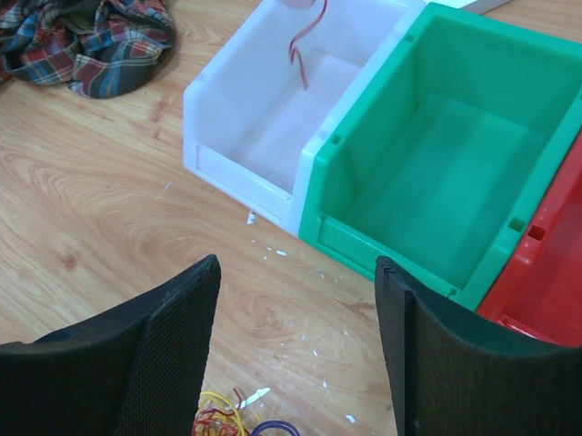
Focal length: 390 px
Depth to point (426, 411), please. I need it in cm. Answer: 8
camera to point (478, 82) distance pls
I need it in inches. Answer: 11
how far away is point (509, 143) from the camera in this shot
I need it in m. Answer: 0.29
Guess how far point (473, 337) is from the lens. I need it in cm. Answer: 7
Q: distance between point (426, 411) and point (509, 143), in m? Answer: 0.26
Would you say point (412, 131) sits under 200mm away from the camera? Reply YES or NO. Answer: NO
